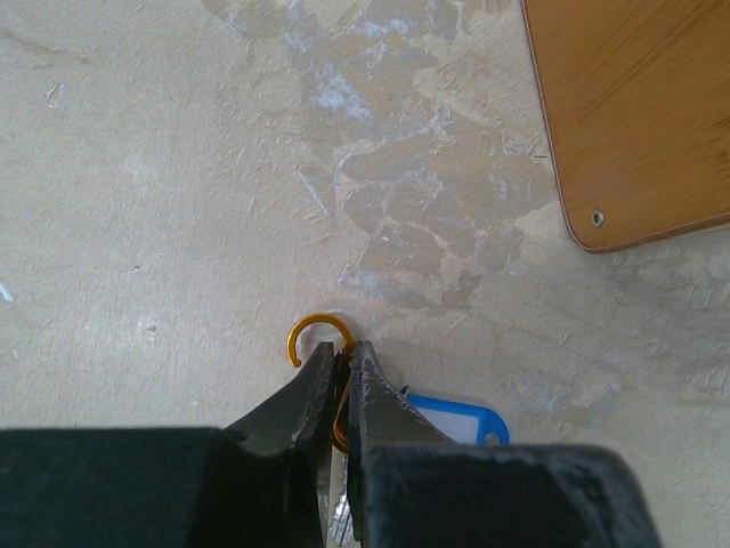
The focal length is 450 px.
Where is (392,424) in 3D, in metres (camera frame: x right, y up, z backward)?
(0.004, -0.027, -0.081)

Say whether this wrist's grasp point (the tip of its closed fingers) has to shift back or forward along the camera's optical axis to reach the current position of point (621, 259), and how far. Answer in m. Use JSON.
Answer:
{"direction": "forward", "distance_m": 0.021}

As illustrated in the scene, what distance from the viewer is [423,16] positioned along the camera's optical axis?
0.571 feet

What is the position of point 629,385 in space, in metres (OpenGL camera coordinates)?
(0.097, -0.040, -0.164)

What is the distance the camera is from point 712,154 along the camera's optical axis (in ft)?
0.330

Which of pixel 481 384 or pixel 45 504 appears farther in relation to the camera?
pixel 481 384

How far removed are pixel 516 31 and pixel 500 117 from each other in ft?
0.122

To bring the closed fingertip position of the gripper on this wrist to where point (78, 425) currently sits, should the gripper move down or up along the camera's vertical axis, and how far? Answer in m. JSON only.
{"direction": "down", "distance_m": 0.026}

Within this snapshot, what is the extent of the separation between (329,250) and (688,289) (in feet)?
0.456

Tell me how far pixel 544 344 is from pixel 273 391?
10.0 cm

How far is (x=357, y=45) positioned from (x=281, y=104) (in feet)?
0.126

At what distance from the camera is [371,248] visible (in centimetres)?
16.4

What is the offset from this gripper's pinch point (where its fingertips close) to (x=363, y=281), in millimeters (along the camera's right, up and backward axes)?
(5, 24, -14)

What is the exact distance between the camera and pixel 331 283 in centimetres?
16.1

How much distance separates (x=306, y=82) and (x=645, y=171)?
12.0 centimetres

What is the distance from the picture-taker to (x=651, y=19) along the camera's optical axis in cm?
11.2

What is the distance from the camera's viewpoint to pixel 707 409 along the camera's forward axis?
165mm

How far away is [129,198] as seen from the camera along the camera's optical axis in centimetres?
16.0

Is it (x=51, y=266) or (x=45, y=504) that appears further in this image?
(x=51, y=266)

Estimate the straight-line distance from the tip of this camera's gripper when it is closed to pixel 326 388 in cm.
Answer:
4.6

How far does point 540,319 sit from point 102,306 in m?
0.159

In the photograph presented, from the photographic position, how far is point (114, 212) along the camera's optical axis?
0.522 feet

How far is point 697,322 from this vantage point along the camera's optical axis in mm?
168

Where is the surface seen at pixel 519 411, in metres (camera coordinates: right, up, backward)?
(0.054, -0.049, -0.161)
